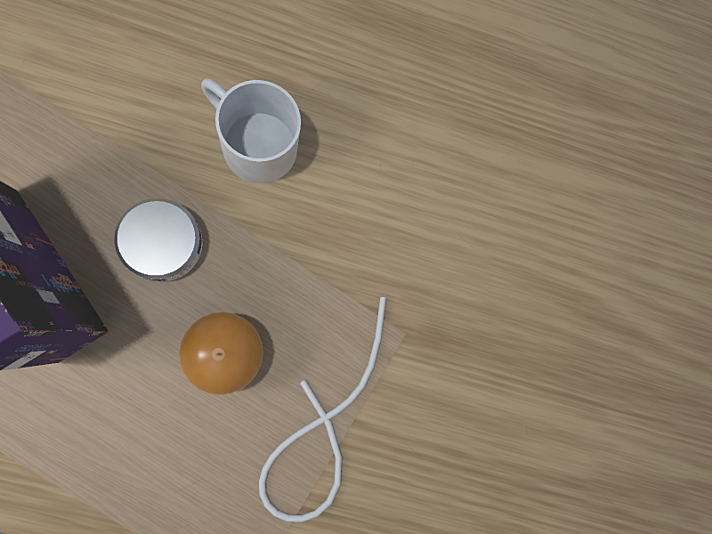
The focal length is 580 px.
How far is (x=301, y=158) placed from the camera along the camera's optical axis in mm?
666

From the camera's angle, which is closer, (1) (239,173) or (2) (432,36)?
(1) (239,173)

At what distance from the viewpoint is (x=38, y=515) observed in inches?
23.03

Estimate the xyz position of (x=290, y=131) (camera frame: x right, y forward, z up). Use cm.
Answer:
(-7.5, 66.1, 15.5)

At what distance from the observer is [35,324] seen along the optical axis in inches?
16.84

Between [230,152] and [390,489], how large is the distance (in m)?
0.398

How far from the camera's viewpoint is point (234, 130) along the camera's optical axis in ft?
2.146

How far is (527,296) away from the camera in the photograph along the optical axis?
68.6cm

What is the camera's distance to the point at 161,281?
62.0 centimetres

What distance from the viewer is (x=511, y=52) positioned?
0.719 m

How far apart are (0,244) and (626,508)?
0.700 metres

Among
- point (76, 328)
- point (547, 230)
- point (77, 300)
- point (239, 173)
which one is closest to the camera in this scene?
point (76, 328)

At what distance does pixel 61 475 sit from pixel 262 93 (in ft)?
1.449

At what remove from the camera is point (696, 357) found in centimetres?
70.9

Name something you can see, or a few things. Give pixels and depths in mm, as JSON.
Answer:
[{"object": "can", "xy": [158, 239], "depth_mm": 597}, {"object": "mug", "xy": [255, 128], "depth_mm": 658}]

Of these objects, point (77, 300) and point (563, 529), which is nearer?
point (77, 300)

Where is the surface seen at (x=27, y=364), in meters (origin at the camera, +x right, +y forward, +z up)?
(-0.290, 0.513, -0.086)

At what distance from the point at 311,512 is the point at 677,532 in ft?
1.414
